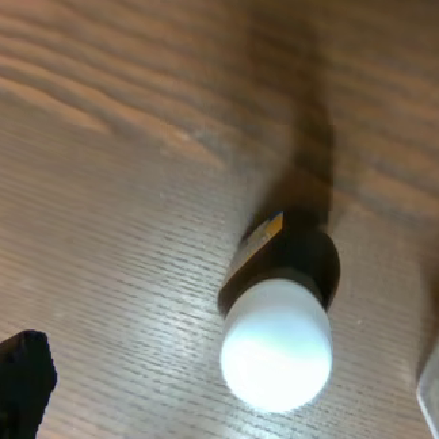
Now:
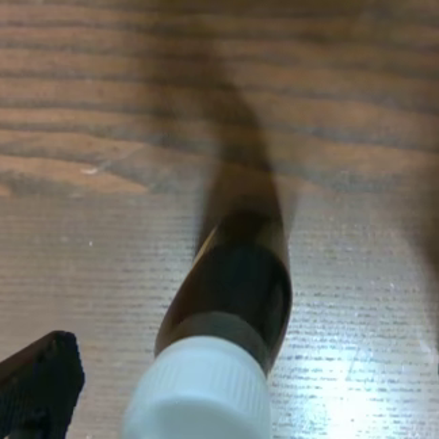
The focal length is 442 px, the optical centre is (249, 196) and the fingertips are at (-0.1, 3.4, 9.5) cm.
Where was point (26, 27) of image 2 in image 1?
[173, 5]
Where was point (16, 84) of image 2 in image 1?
[148, 48]
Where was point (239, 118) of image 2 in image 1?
[320, 134]
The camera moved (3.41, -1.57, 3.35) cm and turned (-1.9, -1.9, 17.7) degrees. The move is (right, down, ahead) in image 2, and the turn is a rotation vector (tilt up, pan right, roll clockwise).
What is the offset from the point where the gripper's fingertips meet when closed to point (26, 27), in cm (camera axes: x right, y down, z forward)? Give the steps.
Same point in image 1: (173, 5)
Lens distortion: small
With the camera's turn undone = (173, 5) rotated by (1.9, 1.9, -17.7) degrees = (130, 19)
Shift in x = 130 − 26 = 104 px
Pixels from centre = 130 − 249 = -119 px
Depth = (focal length × move right − pixels from centre × move ahead) ÷ shift = (442 × 3.41 − (-119) × 3.35) ÷ 104 = (1507.22 − (-398.65)) ÷ 104 = 1905.87 ÷ 104 = 18.3 cm
Right of the camera = (x − centre x) × depth ÷ focal length = (26 − 249) × 18.3 ÷ 442 = -9.2 cm
Down from the camera = (y − centre y) × depth ÷ focal length = (27 − 196) × 18.3 ÷ 442 = -7.0 cm
Offset = (right, down, depth) − fingertips = (-9.2, -7.0, 18.3) − (-0.1, 3.4, 9.5) = (-9.1, -10.4, 8.8) cm
Between the fingers? no
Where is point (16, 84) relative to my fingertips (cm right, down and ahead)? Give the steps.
Same point in image 1: (148, 48)
Lens distortion: small
With the camera's turn undone = (148, 48) rotated by (1.9, 1.9, -17.7) degrees = (120, 69)
Shift in x = 120 − 16 = 104 px
Pixels from centre = 120 − 249 = -129 px
Depth = (focal length × move right − pixels from centre × move ahead) ÷ shift = (442 × 3.41 − (-129) × 3.35) ÷ 104 = (1507.22 − (-432.15)) ÷ 104 = 1939.37 ÷ 104 = 18.6 cm
Right of the camera ≈ -9.9 cm
Down from the camera ≈ -4.8 cm
Offset = (right, down, depth) − fingertips = (-9.9, -4.8, 18.6) − (-0.1, 3.4, 9.5) = (-9.8, -8.2, 9.1) cm
Between the fingers? no
